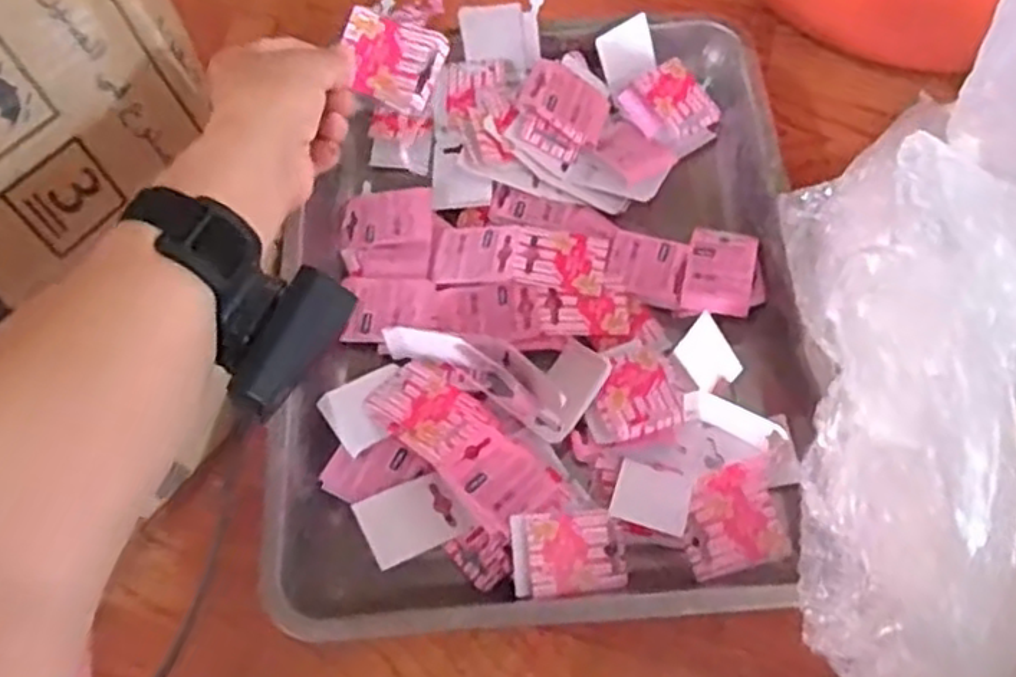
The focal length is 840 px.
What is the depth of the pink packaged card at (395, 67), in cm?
47.0
